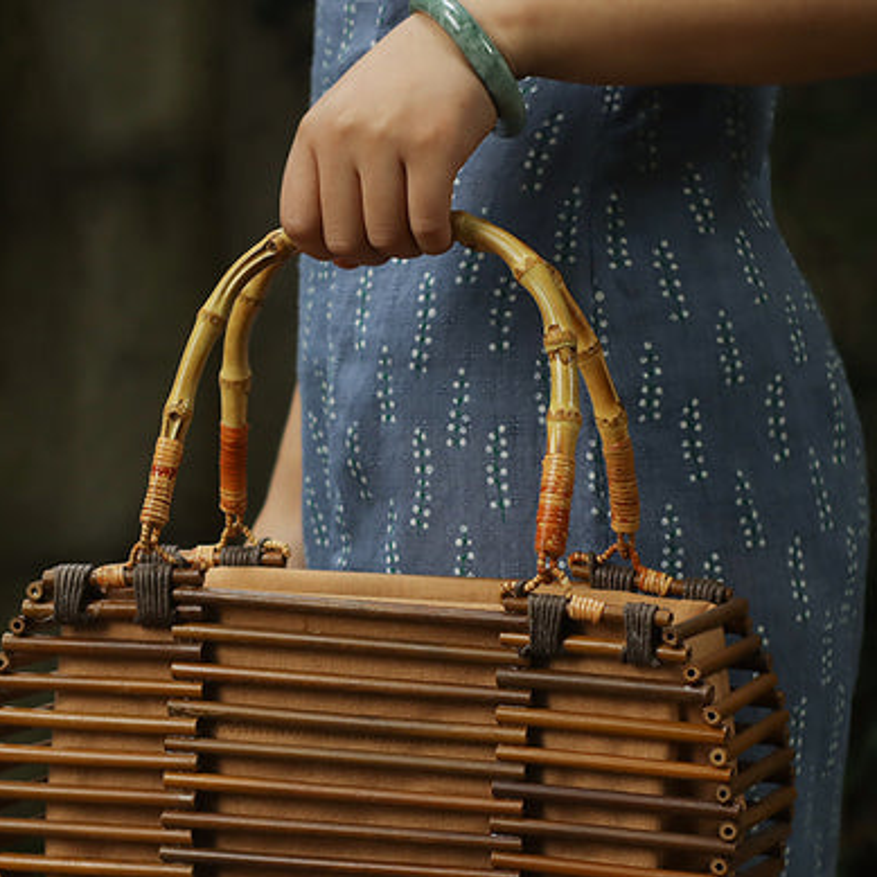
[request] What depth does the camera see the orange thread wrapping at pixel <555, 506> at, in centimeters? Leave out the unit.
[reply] 102.6
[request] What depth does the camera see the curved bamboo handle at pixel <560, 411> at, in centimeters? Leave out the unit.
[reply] 102.9
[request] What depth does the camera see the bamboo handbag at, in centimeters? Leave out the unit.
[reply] 102.8
